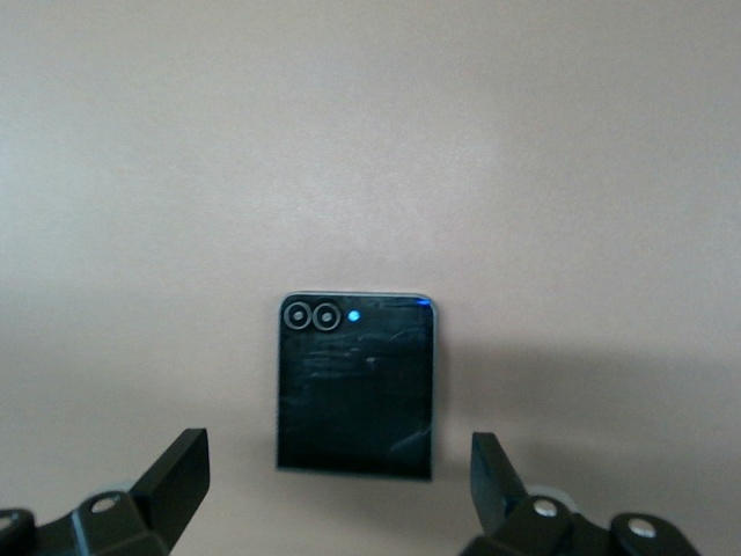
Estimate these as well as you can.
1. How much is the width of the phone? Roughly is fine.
Best guess: 70 millimeters.
